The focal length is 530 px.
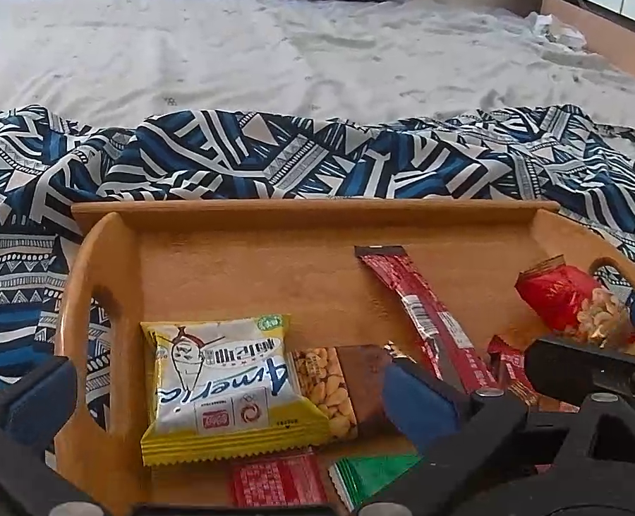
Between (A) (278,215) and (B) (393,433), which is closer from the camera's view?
(B) (393,433)

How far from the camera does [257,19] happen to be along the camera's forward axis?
0.821 m

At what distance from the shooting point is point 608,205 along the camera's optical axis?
1.452 feet

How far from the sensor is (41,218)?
11.49 inches

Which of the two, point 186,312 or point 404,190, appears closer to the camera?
point 186,312

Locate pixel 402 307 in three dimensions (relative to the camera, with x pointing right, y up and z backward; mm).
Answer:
(49, -28, -300)

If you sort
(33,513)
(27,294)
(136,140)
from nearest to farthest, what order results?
(33,513), (27,294), (136,140)

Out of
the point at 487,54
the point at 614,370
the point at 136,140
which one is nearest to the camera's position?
the point at 614,370

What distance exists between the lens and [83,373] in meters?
0.187

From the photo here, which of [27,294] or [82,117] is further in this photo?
[82,117]

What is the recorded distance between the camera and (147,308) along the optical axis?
262mm

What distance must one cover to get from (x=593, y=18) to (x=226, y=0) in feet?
3.321

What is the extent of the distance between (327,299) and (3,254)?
0.630ft

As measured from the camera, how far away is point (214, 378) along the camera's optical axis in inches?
8.27

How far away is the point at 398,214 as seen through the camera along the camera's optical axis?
360 mm

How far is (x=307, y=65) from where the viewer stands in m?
0.642

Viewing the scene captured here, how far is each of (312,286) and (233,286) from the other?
0.045 meters

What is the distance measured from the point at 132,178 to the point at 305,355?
0.647ft

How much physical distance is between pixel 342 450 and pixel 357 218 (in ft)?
0.576

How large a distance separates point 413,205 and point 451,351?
0.139 meters

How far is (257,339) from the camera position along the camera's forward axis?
23.5 centimetres

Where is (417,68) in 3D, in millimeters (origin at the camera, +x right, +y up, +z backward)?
(153, 274, -734)

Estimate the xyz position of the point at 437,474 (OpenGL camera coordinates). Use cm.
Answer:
(1.9, -3.2, -7.3)
